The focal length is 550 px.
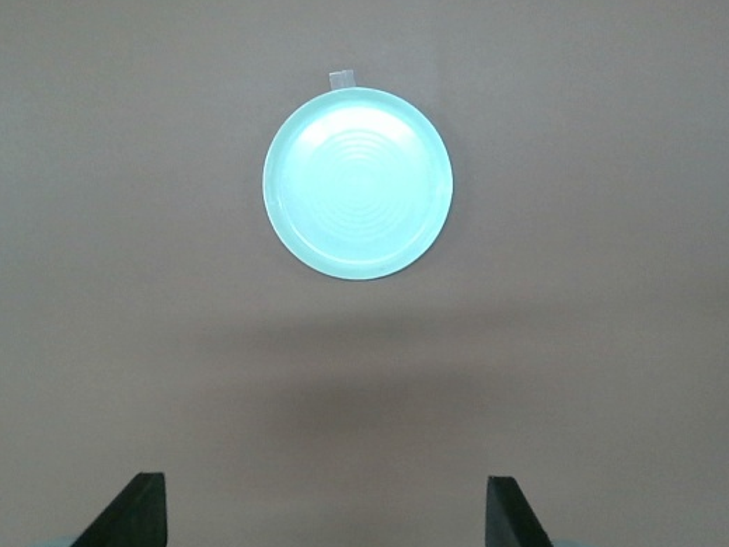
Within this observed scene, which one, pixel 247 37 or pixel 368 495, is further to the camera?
pixel 368 495

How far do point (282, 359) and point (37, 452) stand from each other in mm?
295

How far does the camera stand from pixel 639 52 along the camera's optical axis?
1.699 ft

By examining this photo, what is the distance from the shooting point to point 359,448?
58.1 cm

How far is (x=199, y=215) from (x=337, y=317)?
17.3 centimetres

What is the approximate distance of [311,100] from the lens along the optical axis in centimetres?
51.9

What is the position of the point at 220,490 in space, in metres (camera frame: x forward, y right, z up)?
(0.593, -0.159, -0.239)

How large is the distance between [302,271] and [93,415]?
0.279 metres

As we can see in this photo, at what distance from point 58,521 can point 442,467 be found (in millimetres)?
436

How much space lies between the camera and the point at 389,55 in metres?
0.522

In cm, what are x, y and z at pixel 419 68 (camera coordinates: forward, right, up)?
(52.3, 5.3, 19.7)

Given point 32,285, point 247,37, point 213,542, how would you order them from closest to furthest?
point 247,37 → point 32,285 → point 213,542

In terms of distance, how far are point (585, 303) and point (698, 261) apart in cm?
12.1

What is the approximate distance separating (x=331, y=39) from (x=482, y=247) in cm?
25.0

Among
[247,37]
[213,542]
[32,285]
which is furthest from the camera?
[213,542]

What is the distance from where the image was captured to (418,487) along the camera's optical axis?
23.13 inches

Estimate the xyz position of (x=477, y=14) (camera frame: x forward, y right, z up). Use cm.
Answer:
(51.4, 10.6, 24.4)

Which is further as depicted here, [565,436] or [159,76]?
[565,436]

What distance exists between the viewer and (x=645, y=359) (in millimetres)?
565

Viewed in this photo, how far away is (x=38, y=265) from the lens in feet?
1.830

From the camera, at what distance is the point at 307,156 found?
1.764 feet

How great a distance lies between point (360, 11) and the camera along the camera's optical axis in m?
0.515

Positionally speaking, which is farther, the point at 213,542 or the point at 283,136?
the point at 213,542
